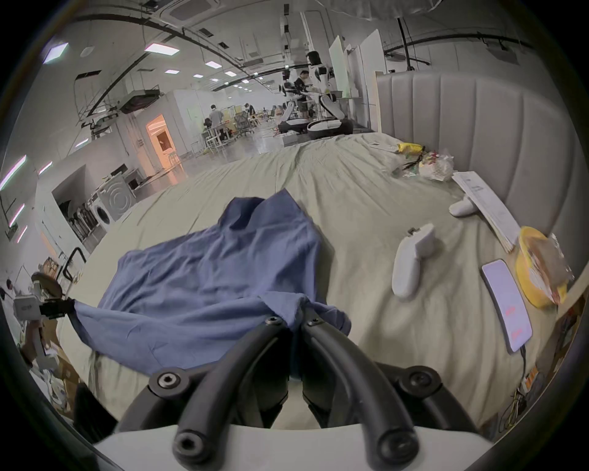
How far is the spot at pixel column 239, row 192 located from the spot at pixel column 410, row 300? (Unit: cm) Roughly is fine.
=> Estimated: 54 centimetres.
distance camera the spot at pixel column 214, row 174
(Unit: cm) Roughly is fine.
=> 80 centimetres, roughly.
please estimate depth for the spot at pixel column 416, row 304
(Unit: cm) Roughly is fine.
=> Around 18 centimetres.
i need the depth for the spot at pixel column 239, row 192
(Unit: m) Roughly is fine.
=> 0.54 metres from the camera.
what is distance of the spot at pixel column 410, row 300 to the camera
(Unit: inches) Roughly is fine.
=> Roughly 8 inches from the viewpoint.
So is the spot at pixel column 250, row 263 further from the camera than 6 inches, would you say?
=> yes
